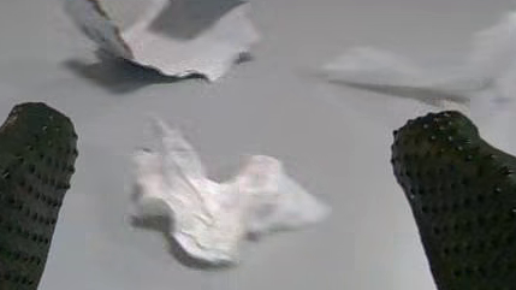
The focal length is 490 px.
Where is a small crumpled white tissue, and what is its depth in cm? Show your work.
Position in the image: (218, 199)
Edge pixels: (133, 177), (295, 228)
Size in pixels = √((295 - 133)² + (228 - 177)²) = 170 px
Physical size ≈ 8.6 cm
Distance from the camera = focal length × physical size / size in pixels = 490 × 8.6 / 170 = 24.8 cm
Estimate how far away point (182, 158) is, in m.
0.24
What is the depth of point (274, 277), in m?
0.21
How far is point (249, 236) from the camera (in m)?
0.23
